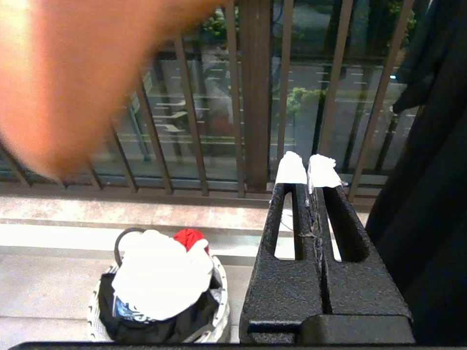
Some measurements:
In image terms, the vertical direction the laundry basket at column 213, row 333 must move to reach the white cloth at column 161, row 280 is up.
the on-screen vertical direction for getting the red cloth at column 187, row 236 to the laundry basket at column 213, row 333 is down
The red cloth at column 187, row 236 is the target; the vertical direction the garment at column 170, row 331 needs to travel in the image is up.
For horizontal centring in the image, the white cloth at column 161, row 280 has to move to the right.
